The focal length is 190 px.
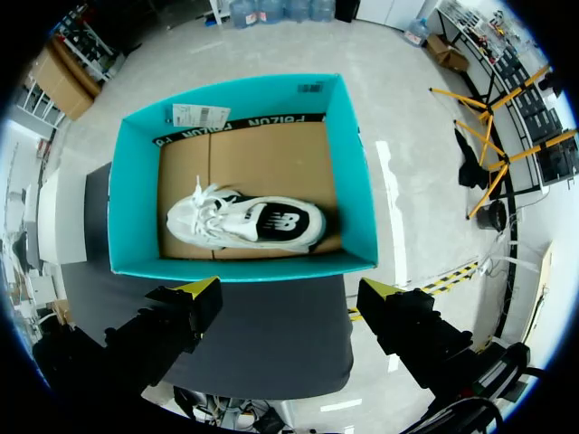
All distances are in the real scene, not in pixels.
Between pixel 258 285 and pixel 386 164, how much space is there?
1210 mm

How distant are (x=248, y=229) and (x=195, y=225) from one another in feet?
0.332

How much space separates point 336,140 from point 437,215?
4.415 ft

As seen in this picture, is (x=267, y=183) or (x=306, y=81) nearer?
(x=306, y=81)

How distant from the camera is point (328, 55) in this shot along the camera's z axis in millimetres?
1264

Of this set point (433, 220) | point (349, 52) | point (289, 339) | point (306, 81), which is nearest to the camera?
point (306, 81)

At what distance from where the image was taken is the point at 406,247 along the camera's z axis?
1135mm

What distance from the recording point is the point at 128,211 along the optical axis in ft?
0.859

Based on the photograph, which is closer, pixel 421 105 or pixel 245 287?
pixel 245 287

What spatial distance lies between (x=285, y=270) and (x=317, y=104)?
0.291 m

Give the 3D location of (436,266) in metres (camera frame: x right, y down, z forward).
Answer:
(1.119, 0.409, 1.121)

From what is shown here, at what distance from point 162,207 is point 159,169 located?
94mm

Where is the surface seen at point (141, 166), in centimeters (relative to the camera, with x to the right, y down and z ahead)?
(-31.2, -9.7, 30.3)

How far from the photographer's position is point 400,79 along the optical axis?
125.5 cm

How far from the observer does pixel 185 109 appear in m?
0.271

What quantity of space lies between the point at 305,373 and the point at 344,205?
0.395 m

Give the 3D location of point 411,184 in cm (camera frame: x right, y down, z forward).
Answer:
(86.4, -20.4, 117.6)

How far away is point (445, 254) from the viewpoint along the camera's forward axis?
3.697 feet

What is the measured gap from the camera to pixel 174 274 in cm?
21.9

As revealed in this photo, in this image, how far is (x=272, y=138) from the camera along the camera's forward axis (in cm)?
37.5

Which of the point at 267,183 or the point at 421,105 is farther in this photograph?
the point at 421,105

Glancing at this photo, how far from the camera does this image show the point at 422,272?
3.670ft

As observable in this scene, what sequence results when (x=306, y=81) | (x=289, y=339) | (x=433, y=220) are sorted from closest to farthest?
(x=306, y=81) < (x=289, y=339) < (x=433, y=220)
